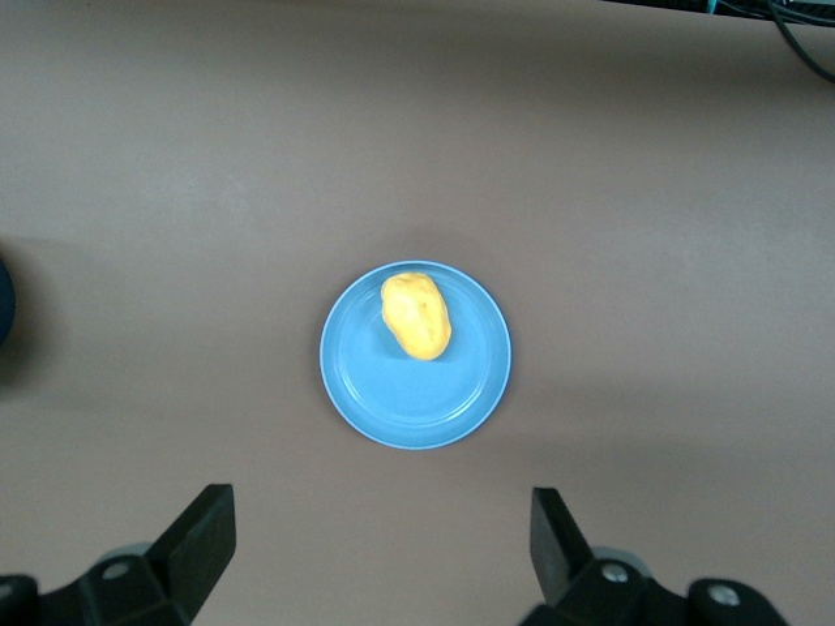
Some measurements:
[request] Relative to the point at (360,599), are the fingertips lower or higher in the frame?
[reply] Higher.
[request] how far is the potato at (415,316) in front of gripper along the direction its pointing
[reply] 33.0cm.
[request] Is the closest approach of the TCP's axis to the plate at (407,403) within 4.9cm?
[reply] No.
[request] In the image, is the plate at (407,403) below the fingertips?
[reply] No.
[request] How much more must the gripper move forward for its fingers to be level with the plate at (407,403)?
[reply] 37.3cm.
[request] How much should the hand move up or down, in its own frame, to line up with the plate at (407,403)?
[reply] 7.9cm down.
